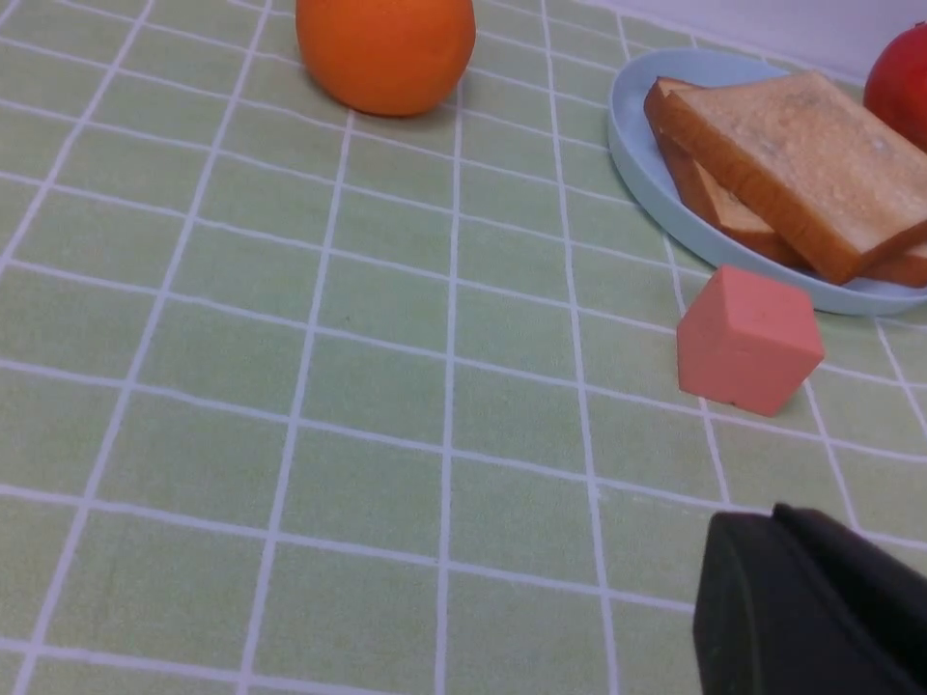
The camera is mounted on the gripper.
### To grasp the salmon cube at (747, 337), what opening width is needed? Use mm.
Approx. 50mm

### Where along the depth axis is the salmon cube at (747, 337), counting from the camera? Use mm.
Approx. 293mm

